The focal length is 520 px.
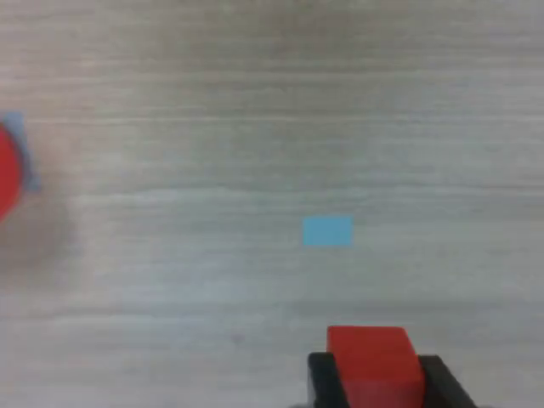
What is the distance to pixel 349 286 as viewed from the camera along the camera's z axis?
30.4 cm

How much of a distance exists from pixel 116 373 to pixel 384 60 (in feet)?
0.81

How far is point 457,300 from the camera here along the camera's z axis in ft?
1.01

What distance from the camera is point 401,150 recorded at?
10.46 inches

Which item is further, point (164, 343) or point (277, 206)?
point (164, 343)

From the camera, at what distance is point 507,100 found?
0.25 m

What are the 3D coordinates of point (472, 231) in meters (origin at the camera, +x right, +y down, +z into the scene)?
(0.110, 0.014, 0.287)

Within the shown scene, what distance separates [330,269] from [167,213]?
0.10 meters

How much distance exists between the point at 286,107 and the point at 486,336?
7.40 inches

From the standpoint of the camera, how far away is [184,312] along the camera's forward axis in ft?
1.03

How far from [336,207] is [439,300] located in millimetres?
88

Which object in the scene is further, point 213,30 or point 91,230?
point 91,230

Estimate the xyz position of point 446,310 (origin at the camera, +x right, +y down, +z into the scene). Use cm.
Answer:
(10.4, 6.2, 31.1)

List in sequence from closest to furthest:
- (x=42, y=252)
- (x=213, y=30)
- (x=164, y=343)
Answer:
(x=213, y=30) → (x=42, y=252) → (x=164, y=343)

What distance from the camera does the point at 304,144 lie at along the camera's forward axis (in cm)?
26.5

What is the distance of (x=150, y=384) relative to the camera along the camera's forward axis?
1.110ft

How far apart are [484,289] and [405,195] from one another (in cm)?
8.0

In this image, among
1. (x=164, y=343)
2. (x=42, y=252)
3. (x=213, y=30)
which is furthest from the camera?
(x=164, y=343)

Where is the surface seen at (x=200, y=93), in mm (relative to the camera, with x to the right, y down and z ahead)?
(-35, -54, 253)

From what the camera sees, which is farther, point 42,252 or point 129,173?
point 42,252

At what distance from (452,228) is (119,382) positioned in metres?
0.23

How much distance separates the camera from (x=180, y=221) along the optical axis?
286 mm

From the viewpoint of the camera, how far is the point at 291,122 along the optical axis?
0.26 meters
